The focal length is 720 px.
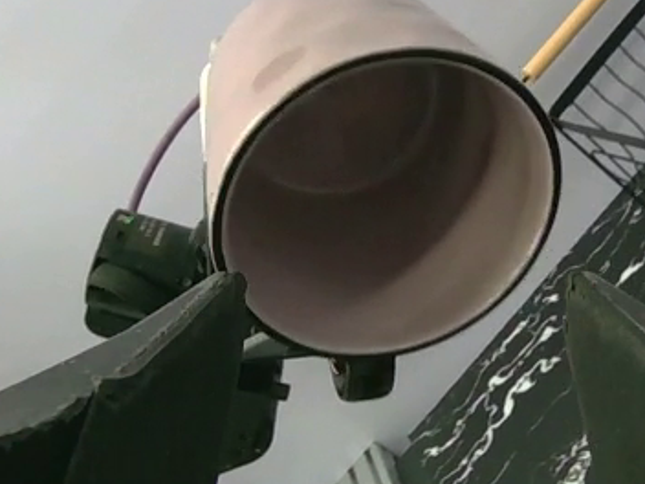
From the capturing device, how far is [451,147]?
8.28 inches

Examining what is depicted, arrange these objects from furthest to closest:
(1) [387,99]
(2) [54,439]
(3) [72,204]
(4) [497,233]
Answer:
1. (3) [72,204]
2. (1) [387,99]
3. (4) [497,233]
4. (2) [54,439]

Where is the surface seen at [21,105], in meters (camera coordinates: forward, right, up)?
(0.727, -0.291, 0.134)

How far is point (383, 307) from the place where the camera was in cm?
19.9

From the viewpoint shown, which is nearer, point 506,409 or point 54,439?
point 54,439

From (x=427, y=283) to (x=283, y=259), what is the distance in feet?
0.133

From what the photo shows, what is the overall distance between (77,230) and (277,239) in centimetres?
61.7

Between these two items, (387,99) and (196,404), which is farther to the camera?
(387,99)

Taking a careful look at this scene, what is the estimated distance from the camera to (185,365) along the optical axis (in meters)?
0.116

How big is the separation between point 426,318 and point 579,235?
0.682 m

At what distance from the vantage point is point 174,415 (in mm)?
112

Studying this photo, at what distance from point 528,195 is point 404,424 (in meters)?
0.731

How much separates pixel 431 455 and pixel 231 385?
0.685m

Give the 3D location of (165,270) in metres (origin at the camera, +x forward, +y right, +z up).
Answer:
(0.398, -0.082, -0.014)

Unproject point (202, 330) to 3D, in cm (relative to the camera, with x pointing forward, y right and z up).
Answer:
(12.5, -2.0, -1.5)

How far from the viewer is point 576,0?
0.760m

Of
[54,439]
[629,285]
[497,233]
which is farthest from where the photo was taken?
[629,285]

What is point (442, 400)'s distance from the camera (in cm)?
83.4

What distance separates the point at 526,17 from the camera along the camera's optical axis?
2.489ft

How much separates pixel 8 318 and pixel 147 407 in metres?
0.753

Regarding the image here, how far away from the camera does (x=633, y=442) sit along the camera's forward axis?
3.96 inches

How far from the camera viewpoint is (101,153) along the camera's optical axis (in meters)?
0.751

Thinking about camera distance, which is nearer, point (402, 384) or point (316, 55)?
point (316, 55)
